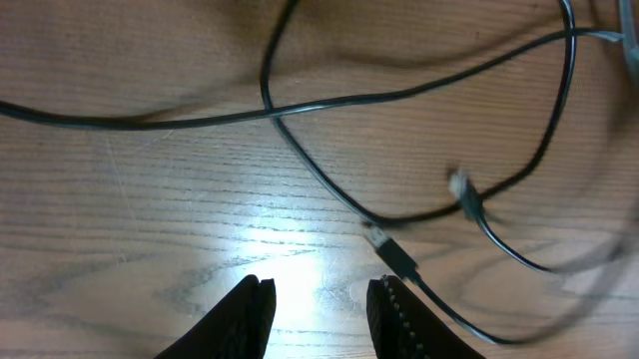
- Locate a desk and estimate the distance from the camera (centimeters). If something is missing from the image, reply "none".
- <151, 229>, 19.8 centimetres
